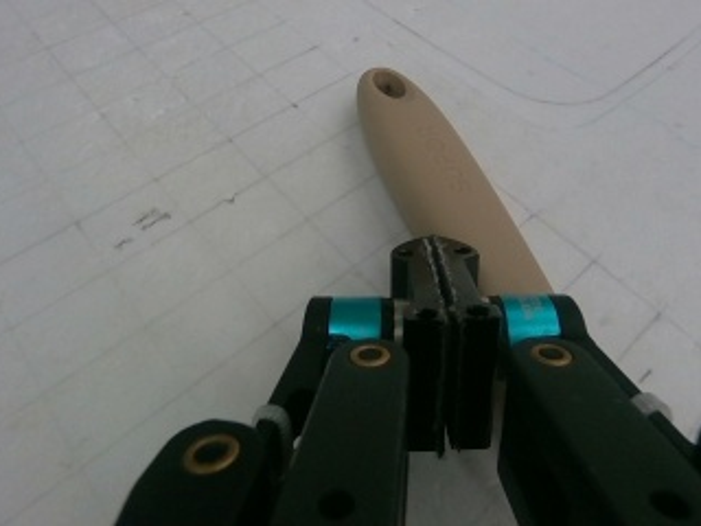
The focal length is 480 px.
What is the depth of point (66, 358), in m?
0.10
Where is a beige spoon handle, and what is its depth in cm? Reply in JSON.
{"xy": [447, 200], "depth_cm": 9.9}
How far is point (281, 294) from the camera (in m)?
0.12
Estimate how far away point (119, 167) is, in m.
0.14
